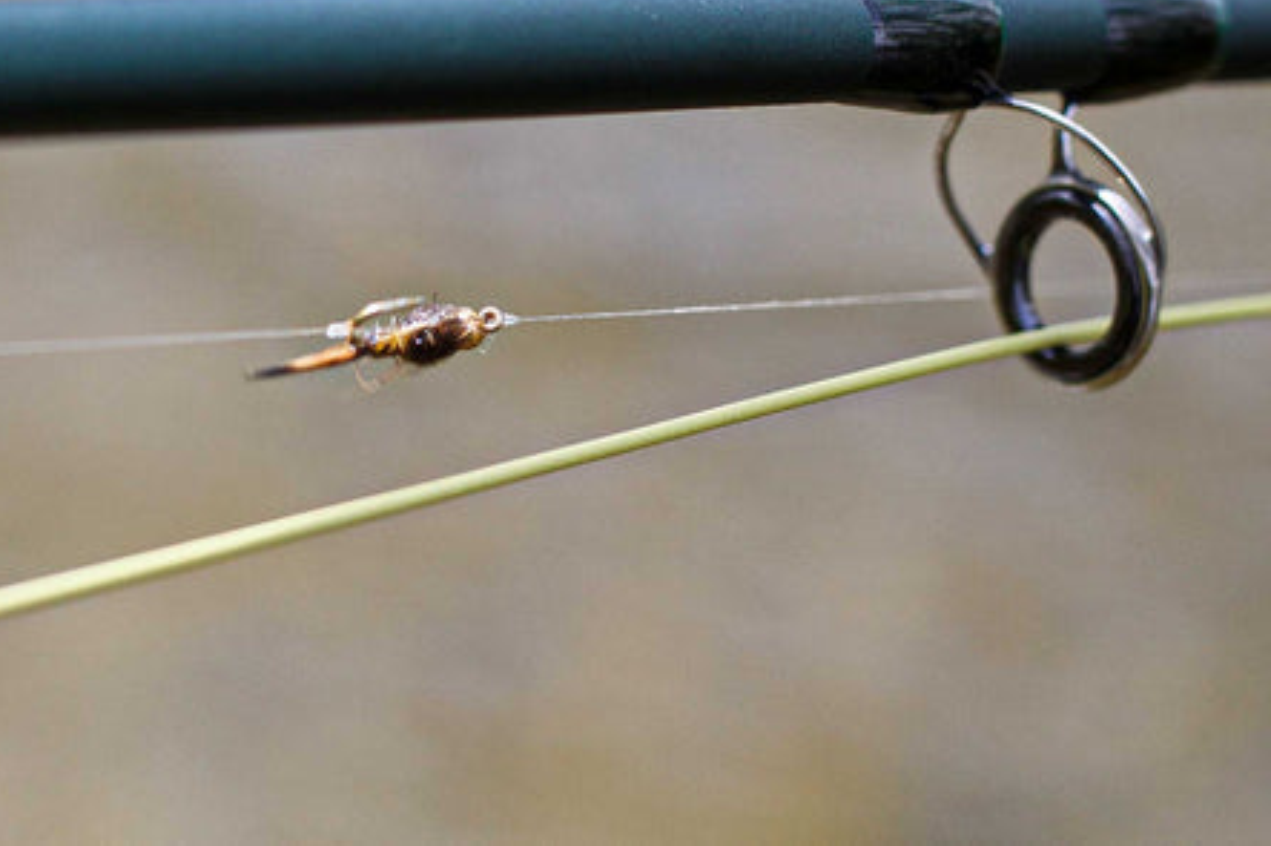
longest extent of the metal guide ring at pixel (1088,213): 1.9 cm.
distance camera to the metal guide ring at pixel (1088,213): 17.3 cm.
